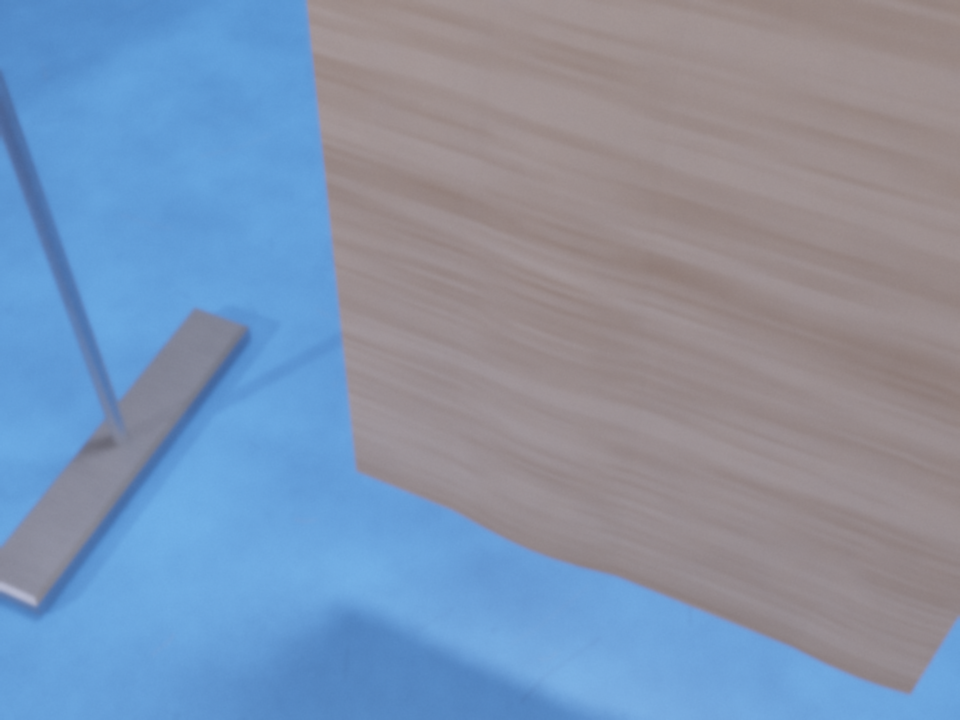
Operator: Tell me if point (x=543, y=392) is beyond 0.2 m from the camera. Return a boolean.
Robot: true
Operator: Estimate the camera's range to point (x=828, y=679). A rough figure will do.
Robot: ~0.48 m
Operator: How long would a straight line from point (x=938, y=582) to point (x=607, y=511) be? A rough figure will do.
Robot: ~0.10 m
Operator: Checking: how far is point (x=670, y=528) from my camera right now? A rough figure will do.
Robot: ~0.39 m
